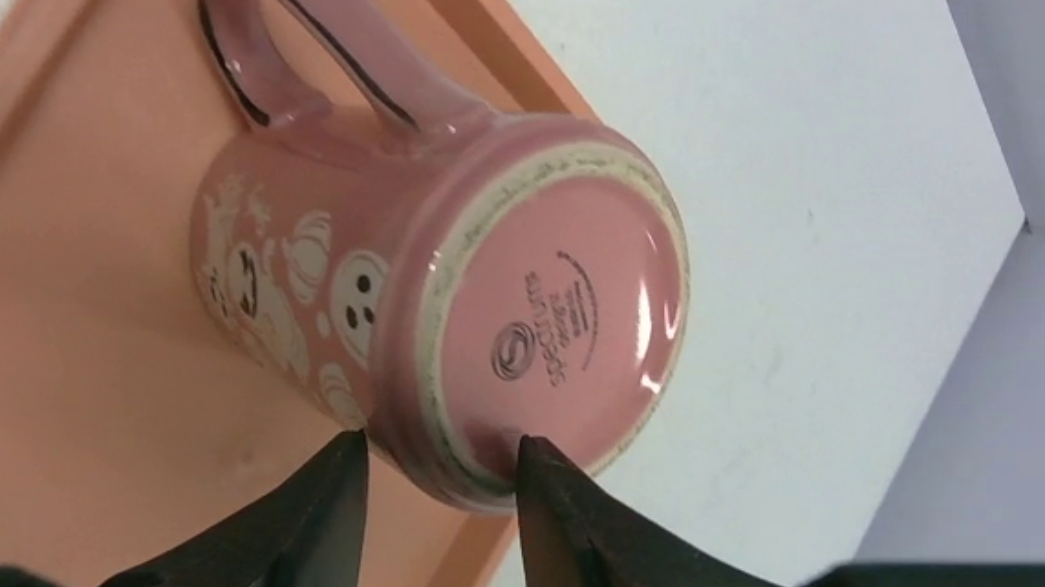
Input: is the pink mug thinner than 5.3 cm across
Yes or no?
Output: No.
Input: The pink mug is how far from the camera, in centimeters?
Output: Estimated at 12.6 cm.
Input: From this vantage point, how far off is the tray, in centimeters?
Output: 21.1 cm.
